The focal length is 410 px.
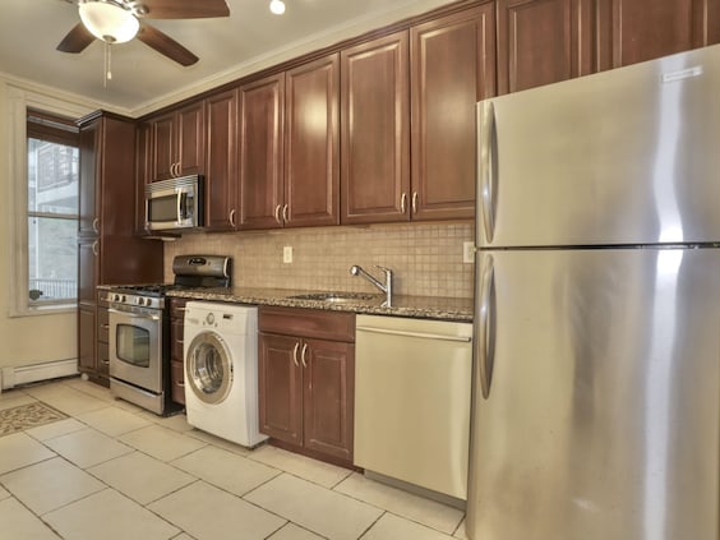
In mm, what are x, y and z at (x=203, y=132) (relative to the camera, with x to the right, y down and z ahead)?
(-1272, -1118, 3293)

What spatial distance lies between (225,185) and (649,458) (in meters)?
2.96

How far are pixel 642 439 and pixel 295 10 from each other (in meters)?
2.90

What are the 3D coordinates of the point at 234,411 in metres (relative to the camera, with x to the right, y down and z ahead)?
(-0.77, 0.87, 2.50)

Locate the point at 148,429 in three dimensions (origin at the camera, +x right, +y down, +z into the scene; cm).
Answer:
(-147, 111, 281)

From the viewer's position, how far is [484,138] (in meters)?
1.62

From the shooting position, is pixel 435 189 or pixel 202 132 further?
pixel 202 132

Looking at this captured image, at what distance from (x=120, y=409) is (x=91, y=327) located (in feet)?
3.39

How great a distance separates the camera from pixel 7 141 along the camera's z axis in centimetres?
352

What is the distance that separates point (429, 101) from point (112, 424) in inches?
119

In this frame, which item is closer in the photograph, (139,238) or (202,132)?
(202,132)

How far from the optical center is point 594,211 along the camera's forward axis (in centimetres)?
139

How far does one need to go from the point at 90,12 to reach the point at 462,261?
7.57 feet

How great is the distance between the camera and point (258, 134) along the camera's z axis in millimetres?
2962

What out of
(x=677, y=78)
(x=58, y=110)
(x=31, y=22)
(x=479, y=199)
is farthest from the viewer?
(x=58, y=110)

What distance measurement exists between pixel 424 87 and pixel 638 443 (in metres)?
1.88

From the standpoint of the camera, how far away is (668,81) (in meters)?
1.29

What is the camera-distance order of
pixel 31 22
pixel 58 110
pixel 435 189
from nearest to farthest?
pixel 435 189 → pixel 31 22 → pixel 58 110

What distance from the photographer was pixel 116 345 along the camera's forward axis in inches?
131

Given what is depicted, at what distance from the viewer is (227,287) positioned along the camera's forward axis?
136 inches

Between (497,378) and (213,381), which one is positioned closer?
(497,378)

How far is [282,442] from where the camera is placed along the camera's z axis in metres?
2.52

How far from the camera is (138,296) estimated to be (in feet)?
10.2
